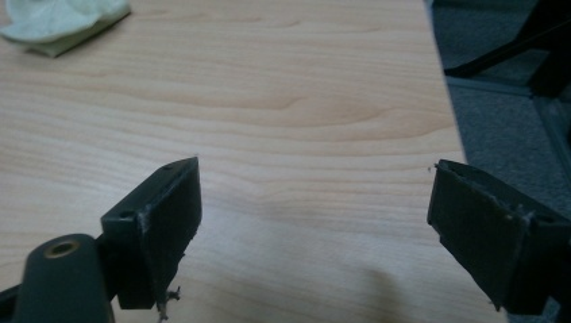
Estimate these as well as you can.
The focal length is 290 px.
more remote of the spot at pixel (352, 210) and the spot at pixel (338, 26): spot at pixel (338, 26)
true distance the spot at pixel (338, 26) to the spot at pixel (56, 207) (inches): 9.0
more distant: the spot at pixel (471, 43) or the spot at pixel (232, 181): spot at pixel (471, 43)
